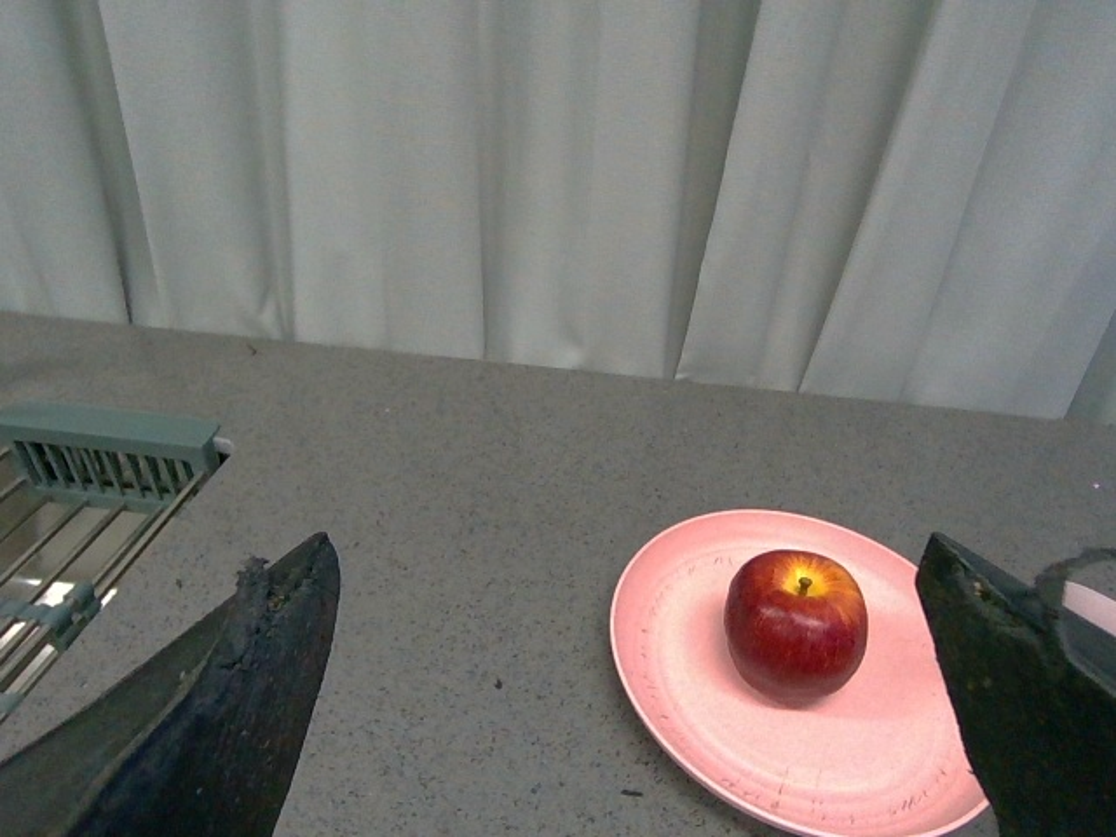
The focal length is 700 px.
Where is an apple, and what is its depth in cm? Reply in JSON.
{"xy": [796, 614], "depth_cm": 36.6}
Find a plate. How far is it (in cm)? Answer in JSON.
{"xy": [869, 762], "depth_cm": 37.3}
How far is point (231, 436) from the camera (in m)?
0.614
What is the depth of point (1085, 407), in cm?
70.7
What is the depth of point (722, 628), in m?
0.444
